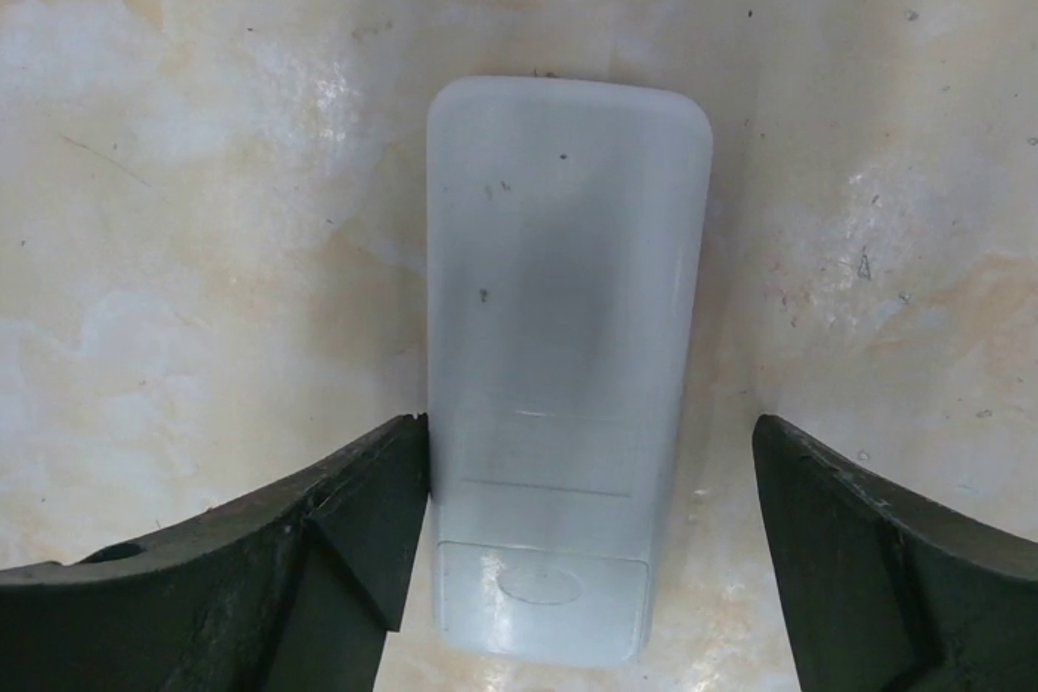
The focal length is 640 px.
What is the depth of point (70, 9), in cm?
13.0
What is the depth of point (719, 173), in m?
0.134
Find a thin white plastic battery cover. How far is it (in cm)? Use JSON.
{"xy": [566, 168], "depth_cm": 12.1}
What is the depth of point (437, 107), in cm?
12.1
